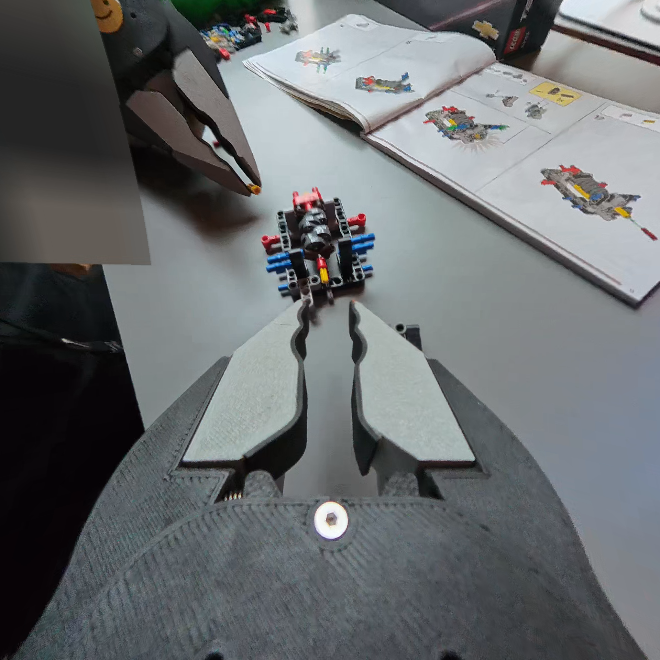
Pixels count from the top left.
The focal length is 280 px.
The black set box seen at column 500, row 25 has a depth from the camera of 30.1 cm.
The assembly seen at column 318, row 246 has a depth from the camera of 19.5 cm.
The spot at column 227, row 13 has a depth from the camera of 47.9 cm.
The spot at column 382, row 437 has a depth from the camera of 6.9 cm.
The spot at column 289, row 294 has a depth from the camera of 21.1 cm.
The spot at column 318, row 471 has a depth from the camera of 15.5 cm.
